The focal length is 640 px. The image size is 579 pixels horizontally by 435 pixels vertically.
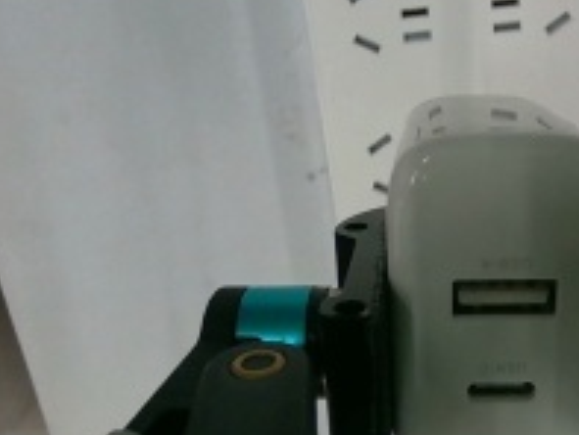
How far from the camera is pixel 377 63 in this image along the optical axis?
0.183m

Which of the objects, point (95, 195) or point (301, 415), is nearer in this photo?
point (301, 415)

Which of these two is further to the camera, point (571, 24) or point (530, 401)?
point (571, 24)

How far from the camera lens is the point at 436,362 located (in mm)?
91

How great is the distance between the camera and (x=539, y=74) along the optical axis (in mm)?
174

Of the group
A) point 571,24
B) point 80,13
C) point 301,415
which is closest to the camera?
point 301,415

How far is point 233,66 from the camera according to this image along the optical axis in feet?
0.727

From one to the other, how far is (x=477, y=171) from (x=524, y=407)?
0.036m

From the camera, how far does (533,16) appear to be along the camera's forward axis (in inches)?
6.72

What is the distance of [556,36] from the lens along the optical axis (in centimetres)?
17.0

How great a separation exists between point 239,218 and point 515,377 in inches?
6.12

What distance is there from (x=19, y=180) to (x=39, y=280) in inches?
1.46

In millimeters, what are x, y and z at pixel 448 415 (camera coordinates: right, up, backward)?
(24, -30, -92)

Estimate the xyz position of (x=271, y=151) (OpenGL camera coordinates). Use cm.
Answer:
(-0.5, 2.2, -22.6)

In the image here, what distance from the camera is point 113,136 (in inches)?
9.31

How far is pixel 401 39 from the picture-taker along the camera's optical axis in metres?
0.180

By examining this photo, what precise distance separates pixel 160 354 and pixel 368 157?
119 millimetres

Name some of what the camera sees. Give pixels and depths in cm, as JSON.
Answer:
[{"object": "white charger", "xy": [504, 336], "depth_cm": 8.8}]
